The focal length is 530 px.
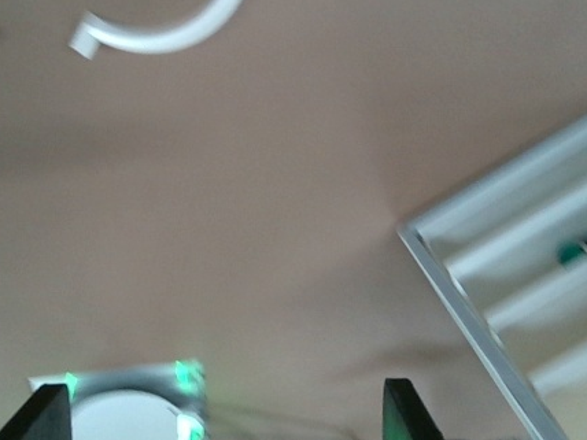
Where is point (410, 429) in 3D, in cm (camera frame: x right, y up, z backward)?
(2.7, -4.8, -12.6)

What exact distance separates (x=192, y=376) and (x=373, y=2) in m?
0.466

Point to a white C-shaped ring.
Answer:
(222, 3)

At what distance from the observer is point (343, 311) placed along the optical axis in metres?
0.642

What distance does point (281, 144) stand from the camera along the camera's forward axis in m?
0.500

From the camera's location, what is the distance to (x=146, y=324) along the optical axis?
1.927ft

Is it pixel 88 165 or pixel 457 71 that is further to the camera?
pixel 457 71

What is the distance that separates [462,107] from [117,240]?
36.3 cm

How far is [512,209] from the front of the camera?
55.7 centimetres

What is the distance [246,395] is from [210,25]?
0.470m

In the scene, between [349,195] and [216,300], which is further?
[216,300]

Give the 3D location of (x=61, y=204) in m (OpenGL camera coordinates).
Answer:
(-0.217, 0.014, -0.483)

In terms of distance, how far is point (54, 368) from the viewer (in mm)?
594

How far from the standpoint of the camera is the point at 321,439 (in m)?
0.780

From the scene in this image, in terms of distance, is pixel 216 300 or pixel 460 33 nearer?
pixel 460 33

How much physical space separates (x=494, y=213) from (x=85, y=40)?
0.426m

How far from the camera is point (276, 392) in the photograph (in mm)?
702

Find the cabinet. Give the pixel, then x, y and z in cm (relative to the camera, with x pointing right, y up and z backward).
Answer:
[121,380], at (-20.4, -19.0, -62.7)

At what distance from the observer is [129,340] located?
0.596 m
